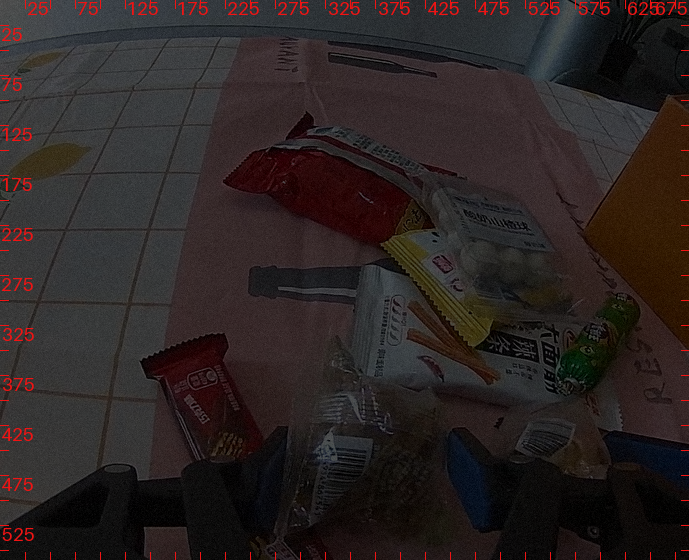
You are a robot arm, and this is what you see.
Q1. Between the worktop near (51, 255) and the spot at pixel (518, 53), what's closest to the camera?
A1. The worktop near (51, 255).

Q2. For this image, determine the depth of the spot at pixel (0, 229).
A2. 22.2 centimeters.

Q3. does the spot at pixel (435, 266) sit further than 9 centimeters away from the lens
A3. Yep.

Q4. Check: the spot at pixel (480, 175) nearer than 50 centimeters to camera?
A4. Yep.

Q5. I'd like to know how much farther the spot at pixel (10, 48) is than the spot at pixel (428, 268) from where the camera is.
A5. 102.8 centimeters.

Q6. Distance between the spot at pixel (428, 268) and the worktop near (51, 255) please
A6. 19.2 centimeters.

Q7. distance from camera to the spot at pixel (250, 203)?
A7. 26.0 centimeters.

